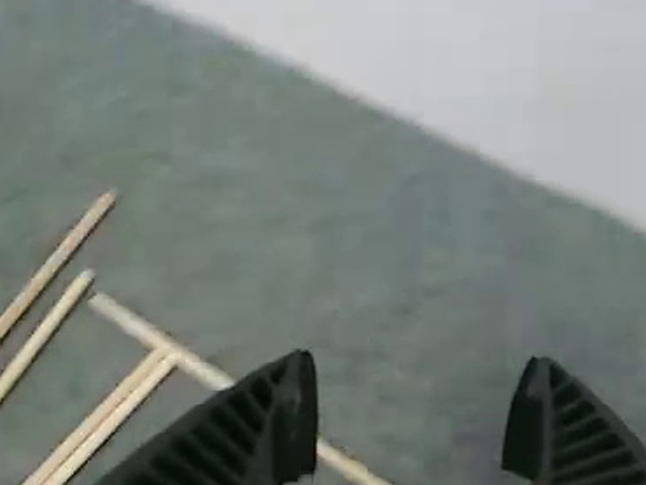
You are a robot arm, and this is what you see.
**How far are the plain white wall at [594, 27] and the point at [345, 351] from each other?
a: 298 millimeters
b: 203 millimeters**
b: 203 millimeters

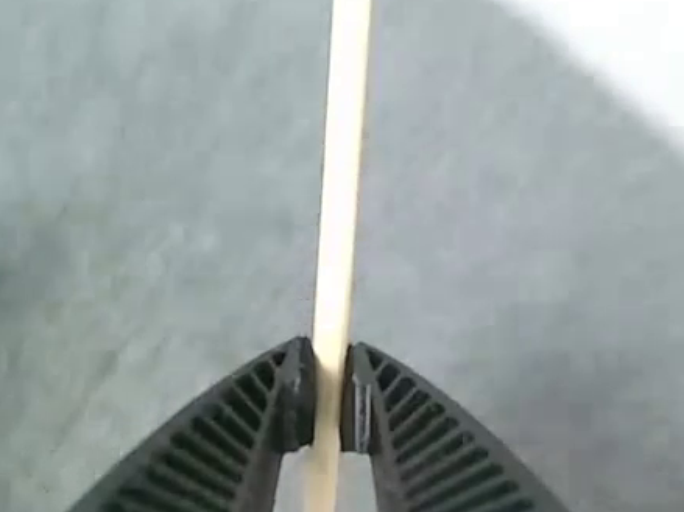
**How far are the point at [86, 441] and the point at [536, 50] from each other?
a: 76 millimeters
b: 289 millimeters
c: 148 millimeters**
b: 289 millimeters

